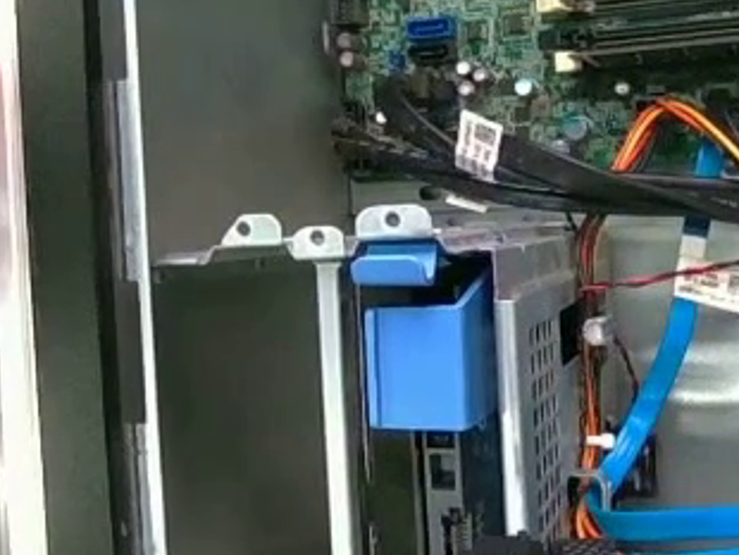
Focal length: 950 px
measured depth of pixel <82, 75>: 8.3 inches
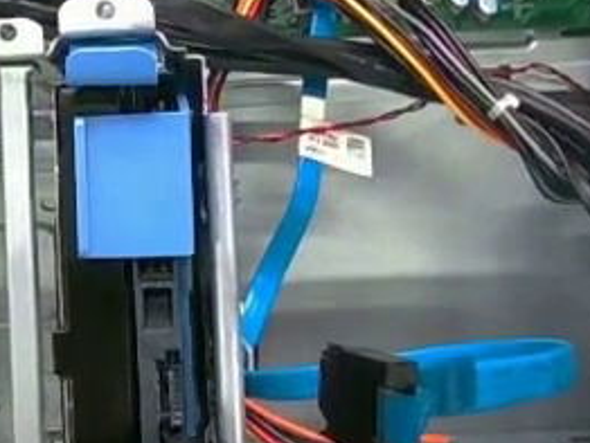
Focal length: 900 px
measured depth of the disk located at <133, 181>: 6.3 inches
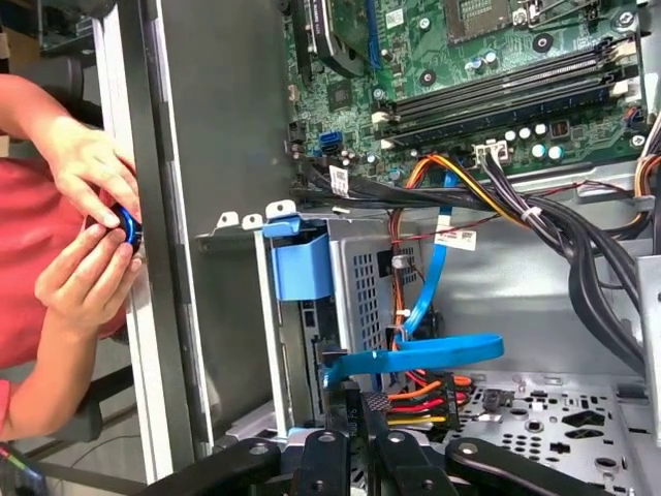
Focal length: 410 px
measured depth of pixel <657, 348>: 5.0 inches
